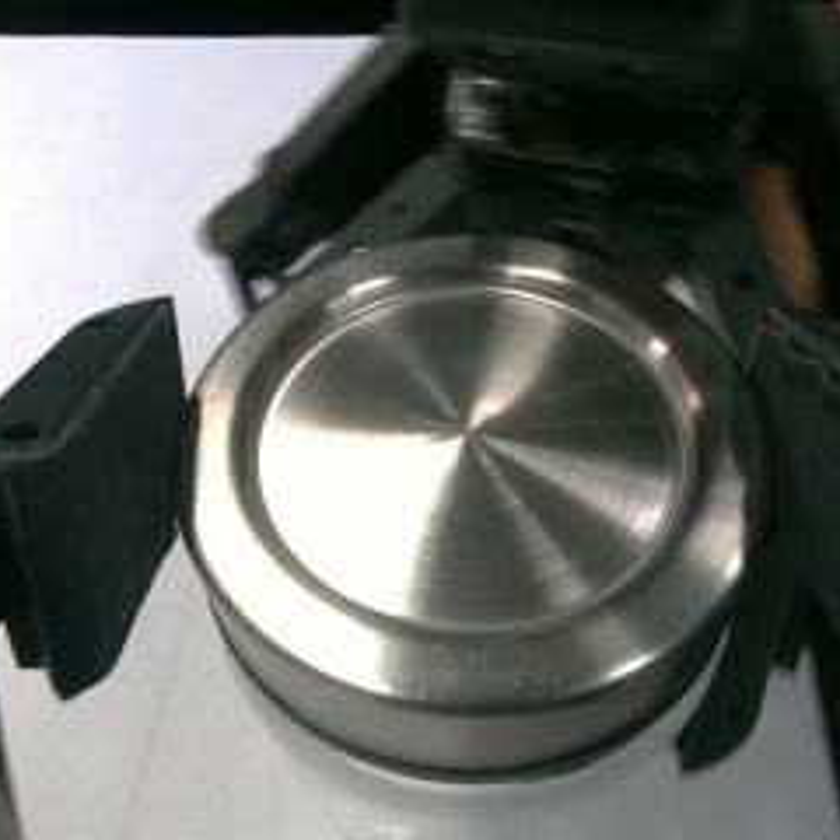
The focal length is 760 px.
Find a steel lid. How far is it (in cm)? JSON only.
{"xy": [470, 516], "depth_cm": 8.3}
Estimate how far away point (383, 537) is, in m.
0.08
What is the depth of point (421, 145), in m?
0.14
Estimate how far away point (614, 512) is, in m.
0.08
